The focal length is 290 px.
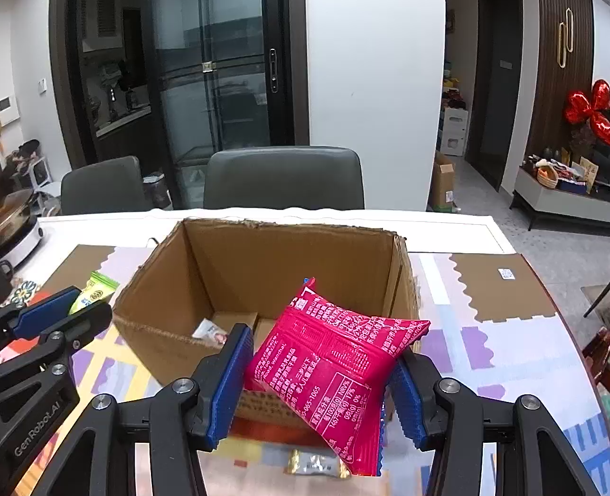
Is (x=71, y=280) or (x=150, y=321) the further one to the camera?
(x=71, y=280)

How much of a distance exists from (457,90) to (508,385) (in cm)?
378.8

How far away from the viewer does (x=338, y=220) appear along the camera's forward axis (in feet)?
1.927

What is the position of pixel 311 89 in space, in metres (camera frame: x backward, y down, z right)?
(-1.144, -0.690, 0.024)

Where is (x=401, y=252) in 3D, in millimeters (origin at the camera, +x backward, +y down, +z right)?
(-251, 4, 86)

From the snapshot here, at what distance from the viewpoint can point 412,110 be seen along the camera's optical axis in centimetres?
114.5

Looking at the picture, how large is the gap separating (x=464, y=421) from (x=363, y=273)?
247 millimetres

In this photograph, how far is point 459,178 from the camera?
260.5 cm

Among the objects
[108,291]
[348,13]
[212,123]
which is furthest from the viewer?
[212,123]

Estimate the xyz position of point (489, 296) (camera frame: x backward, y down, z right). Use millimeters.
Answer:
(-388, 76, 287)

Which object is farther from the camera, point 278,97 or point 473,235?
point 278,97

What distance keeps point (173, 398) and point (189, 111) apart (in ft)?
5.273

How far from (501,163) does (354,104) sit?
206.0cm

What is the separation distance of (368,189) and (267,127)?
59.9 cm

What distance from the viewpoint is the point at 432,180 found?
1399mm

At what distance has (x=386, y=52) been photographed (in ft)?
3.296

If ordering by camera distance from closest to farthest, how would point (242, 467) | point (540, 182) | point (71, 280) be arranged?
point (242, 467) < point (71, 280) < point (540, 182)

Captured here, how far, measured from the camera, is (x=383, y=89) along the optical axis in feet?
3.629

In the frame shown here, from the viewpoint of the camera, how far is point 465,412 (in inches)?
2.33

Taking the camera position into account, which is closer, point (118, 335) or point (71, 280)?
point (118, 335)

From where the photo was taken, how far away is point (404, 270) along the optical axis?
23.7 centimetres

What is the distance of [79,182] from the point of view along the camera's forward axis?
0.738m

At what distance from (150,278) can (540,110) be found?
2648mm
